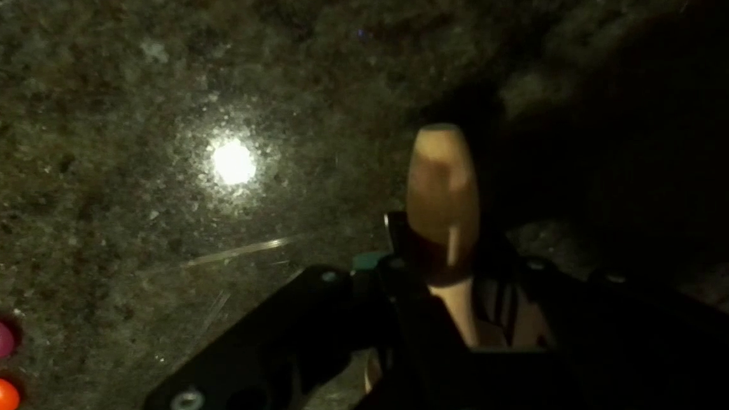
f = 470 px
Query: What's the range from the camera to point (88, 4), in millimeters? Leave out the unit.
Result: 173
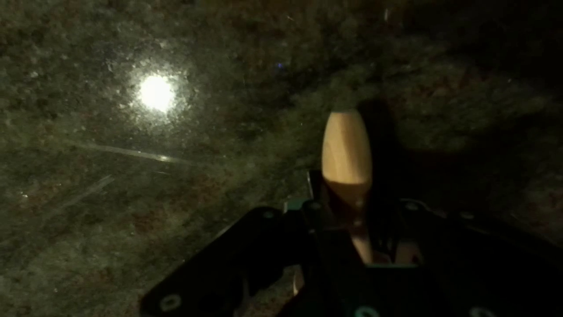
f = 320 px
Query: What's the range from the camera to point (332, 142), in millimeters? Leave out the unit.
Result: 150
